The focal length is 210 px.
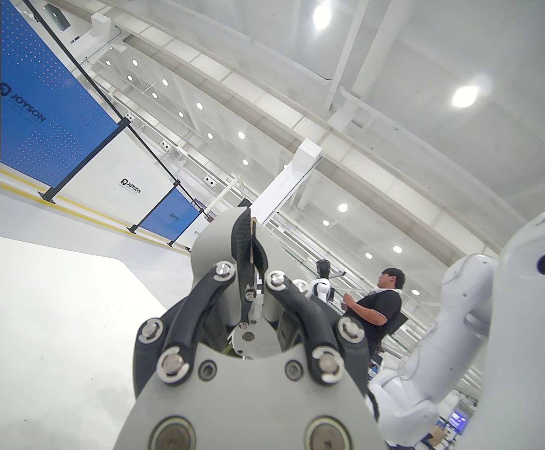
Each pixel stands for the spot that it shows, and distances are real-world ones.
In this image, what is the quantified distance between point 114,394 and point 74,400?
0.063 m

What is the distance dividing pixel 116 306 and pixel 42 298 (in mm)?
162

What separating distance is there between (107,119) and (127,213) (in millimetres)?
1491

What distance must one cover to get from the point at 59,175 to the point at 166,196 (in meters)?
1.614

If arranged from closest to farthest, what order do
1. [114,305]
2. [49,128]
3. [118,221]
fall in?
1. [114,305]
2. [49,128]
3. [118,221]

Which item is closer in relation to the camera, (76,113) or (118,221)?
(76,113)

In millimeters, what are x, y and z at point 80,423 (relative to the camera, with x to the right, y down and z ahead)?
(-210, 232, 209)

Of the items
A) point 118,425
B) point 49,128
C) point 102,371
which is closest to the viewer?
point 118,425

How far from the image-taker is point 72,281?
40.1cm

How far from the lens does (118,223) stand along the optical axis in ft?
9.964

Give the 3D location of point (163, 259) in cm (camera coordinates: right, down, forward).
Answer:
(-156.6, 53.1, 336.7)

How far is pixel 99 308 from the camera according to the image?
40.4 cm

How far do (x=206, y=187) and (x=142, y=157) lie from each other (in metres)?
3.528

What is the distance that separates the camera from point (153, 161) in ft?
9.142

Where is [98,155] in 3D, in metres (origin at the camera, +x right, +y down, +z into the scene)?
(-1.722, -0.777, 2.129)

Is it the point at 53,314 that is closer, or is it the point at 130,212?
the point at 53,314

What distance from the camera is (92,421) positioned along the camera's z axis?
8.78 inches

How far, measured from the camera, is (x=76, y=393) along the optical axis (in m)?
0.238

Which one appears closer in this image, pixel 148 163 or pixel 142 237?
pixel 148 163

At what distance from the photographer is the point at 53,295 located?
0.336 m

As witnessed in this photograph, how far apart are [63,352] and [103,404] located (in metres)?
0.094

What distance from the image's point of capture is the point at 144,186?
9.745 feet

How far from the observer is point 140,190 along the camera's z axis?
9.764 ft
